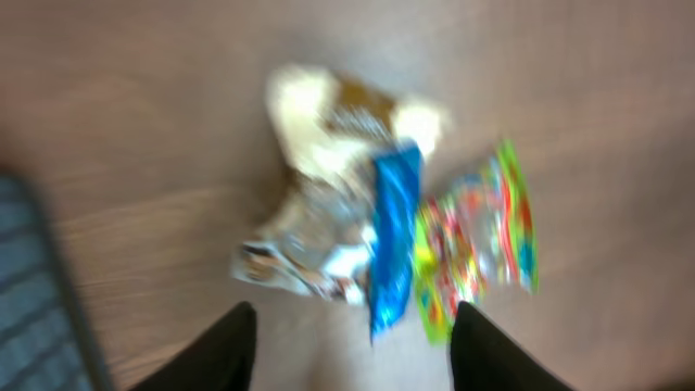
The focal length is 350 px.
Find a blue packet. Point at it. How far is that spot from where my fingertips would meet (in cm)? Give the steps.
Where the fingertips would meet: pixel (345, 321), depth ≈ 9.5 cm
Blue packet: pixel (399, 162), depth ≈ 31.5 cm
Forward = object depth - fingertip depth = 31.5 - 9.5 = 22.0 cm
Right of the fingertips ≈ 4.6 cm
Down from the fingertips ≈ -6.5 cm
Straight-line distance = √(forward² + right² + down²) = √(22.0² + 4.6² + (-6.5)²) = 23.4 cm
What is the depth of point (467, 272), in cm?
32.9
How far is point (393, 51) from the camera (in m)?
0.339
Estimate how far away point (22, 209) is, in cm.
31.4
